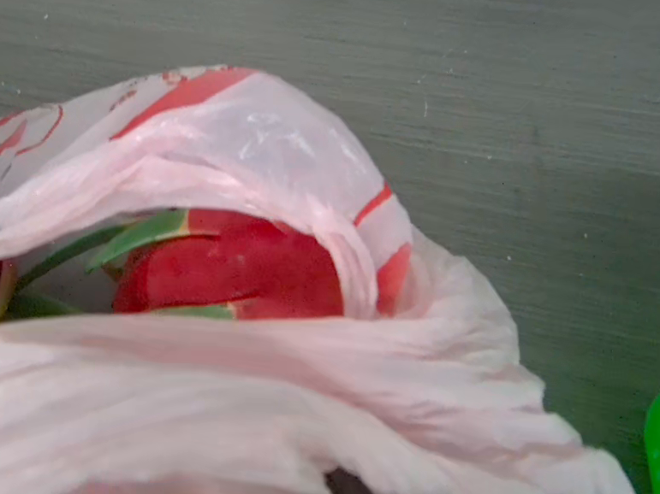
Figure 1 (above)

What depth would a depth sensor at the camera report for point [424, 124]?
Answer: About 37.7 centimetres.
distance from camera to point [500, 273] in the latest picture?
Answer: About 33.4 centimetres.
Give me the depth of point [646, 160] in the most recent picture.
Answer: About 38.6 centimetres.
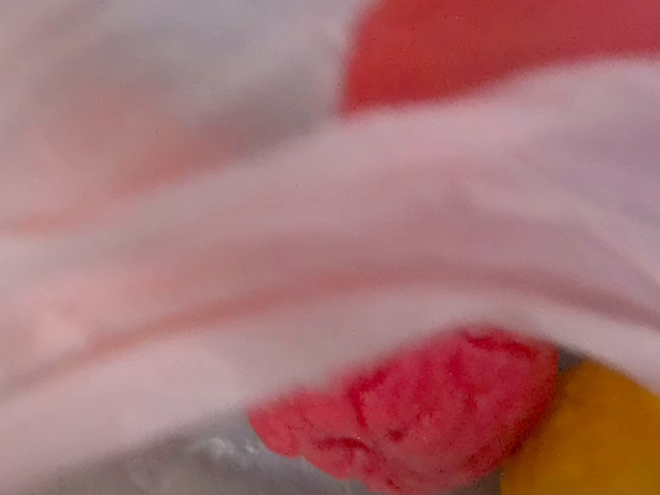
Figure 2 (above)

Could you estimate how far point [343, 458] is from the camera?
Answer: About 15.7 centimetres.
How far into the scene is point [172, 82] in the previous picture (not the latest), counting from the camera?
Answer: About 15.3 centimetres.
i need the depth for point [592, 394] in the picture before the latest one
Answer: About 31.1 centimetres.
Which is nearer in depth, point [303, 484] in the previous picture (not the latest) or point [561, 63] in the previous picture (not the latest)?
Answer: Point [303, 484] in the previous picture (not the latest).
